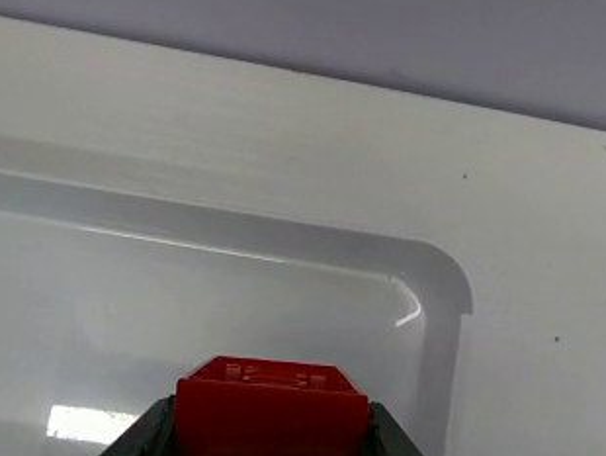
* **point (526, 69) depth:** 250 mm.
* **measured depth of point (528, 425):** 244 mm.
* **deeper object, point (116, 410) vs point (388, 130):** Point (388, 130).
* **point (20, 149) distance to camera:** 245 mm.
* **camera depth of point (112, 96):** 255 mm.
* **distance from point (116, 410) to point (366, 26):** 138 mm.
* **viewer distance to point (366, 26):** 240 mm.
